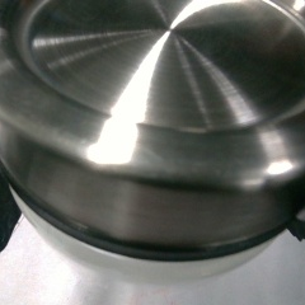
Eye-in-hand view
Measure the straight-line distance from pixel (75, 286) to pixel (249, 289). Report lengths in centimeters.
11.1 cm
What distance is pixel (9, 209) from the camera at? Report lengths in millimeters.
84 mm
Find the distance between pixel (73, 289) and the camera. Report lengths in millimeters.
167 mm
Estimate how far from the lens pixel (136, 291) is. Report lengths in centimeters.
17.2 cm
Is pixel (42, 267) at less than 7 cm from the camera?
no
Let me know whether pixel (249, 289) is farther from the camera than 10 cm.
yes
